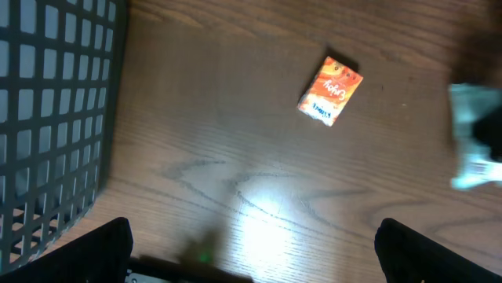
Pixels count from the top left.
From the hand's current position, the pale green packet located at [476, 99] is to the right.
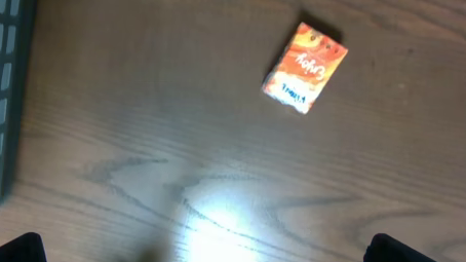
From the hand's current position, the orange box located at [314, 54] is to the right.
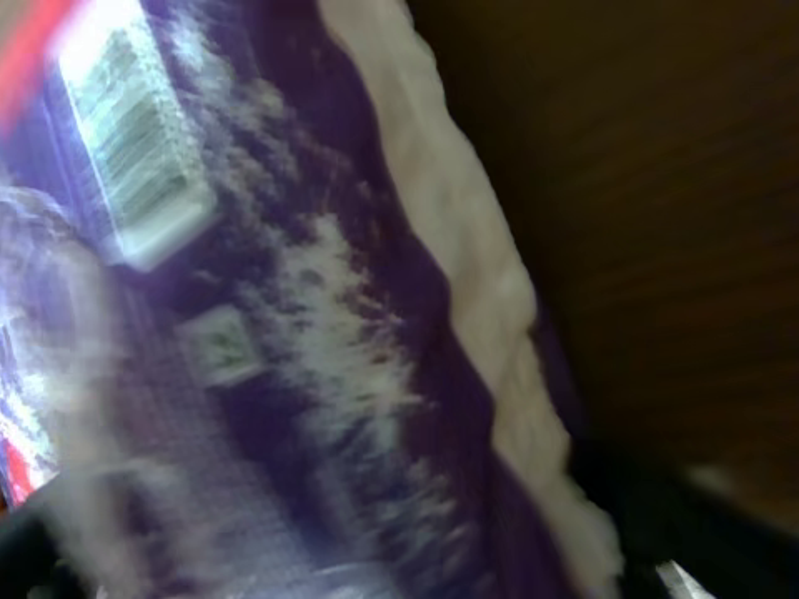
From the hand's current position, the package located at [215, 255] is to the left.
